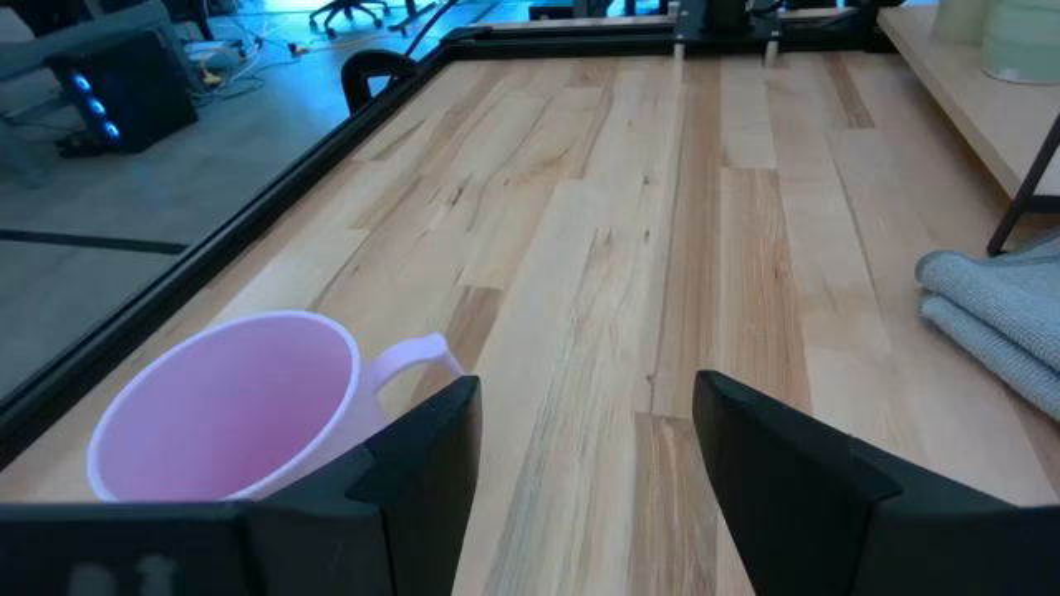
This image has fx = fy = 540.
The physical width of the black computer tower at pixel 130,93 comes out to 19.8 inches.
